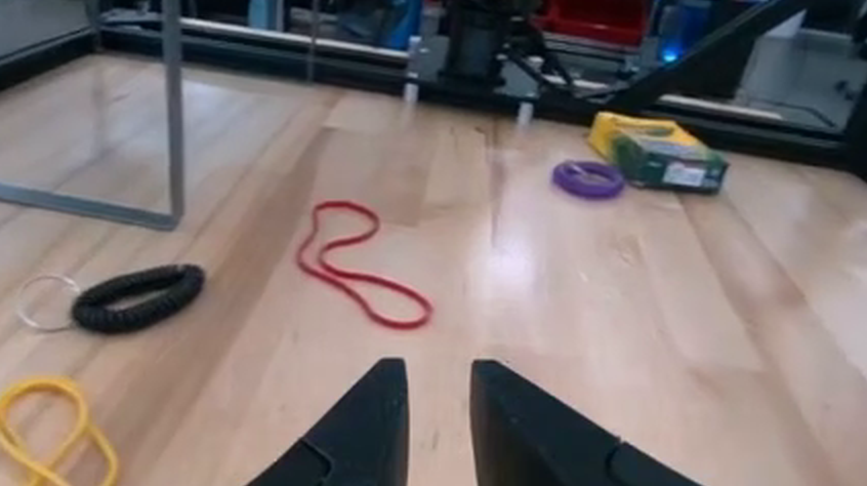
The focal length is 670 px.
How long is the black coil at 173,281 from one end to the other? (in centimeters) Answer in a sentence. In the real world, the longest dimension of the black coil at 173,281 is about 5.7 cm.
